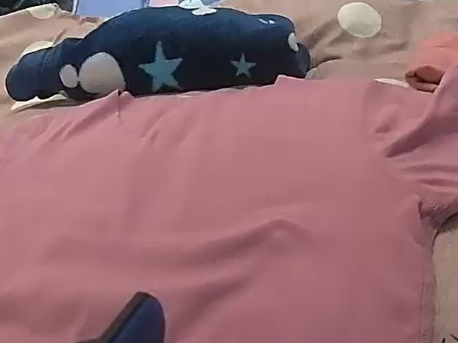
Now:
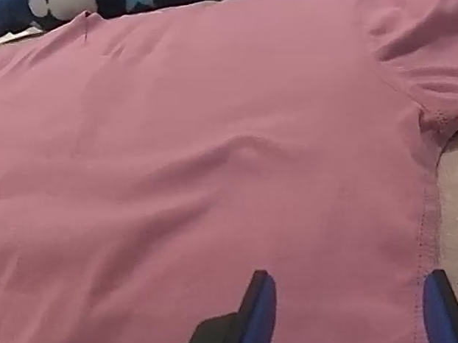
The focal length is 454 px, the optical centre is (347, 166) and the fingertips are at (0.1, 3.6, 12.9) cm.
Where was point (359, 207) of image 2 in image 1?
[372, 280]
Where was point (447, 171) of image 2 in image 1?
[440, 249]
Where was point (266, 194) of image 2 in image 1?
[297, 269]
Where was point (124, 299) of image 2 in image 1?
out of view
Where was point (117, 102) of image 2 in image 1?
[157, 183]
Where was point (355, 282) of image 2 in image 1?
[370, 336]
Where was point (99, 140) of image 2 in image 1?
[143, 216]
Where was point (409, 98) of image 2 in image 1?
[409, 190]
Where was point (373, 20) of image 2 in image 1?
[378, 119]
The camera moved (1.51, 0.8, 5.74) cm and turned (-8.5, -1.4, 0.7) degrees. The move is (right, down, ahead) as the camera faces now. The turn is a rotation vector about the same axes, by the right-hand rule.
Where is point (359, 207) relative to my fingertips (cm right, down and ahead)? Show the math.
Same point in image 1: (372, 280)
Lens distortion: small
Corrected for the turn = (372, 280) rotated by (8.5, 1.4, -0.7) degrees = (383, 210)
Shift in x = 383 − 359 = 24 px
Pixels from centre = 383 − 347 = 36 px
Depth = (focal length × move right − pixels from centre × move ahead) / shift = (454 × 1.51 − 36 × 5.74) / 24 = (685.54 − 206.64) / 24 = 478.9 / 24 = 20.0 cm
Right of the camera = (x − centre x) × depth / focal length = (359 − 347) × 20.0 / 454 = 0.5 cm
Down from the camera = (y − centre y) × depth / focal length = (207 − 166) × 20.0 / 454 = 1.8 cm
From the fingertips = (right, down, depth) − fingertips = (0.5, 1.8, 20.0) − (0.1, 3.6, 12.9) = (0.4, -1.8, 7.1) cm
Would the fingertips close on that exact spot? no
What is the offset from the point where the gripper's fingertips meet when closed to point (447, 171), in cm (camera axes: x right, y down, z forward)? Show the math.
Same point in image 1: (440, 249)
Lens distortion: too large to triangulate
Estimated depth ≈ 20.6 cm
Right of the camera = (x − centre x) × depth / focal length = (447 − 347) × 20.6 / 454 = 4.5 cm
Down from the camera = (y − centre y) × depth / focal length = (171 − 166) × 20.6 / 454 = 0.2 cm
From the fingertips = (right, down, depth) − fingertips = (4.5, 0.2, 20.6) − (0.1, 3.6, 12.9) = (4.4, -3.4, 7.7) cm
Would the fingertips close on that exact spot? no
